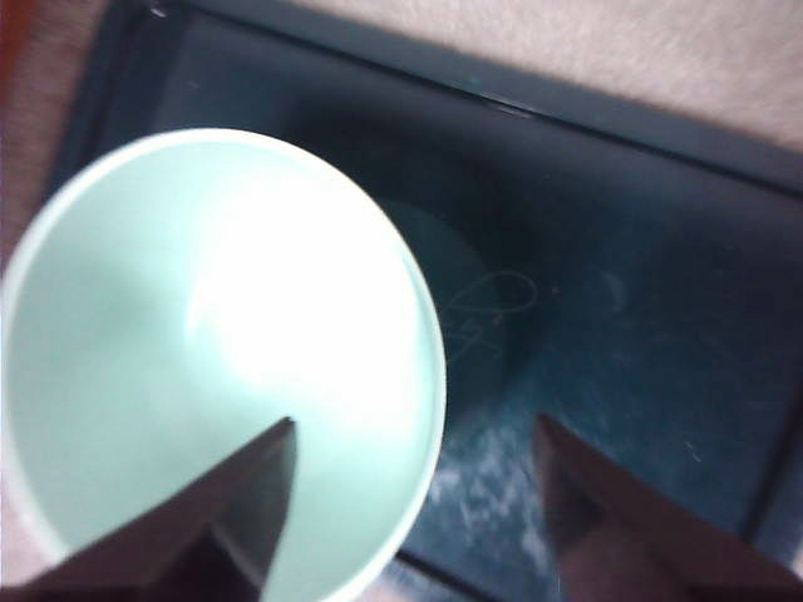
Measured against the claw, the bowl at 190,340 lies left.
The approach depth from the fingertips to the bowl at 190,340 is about 69 millimeters.
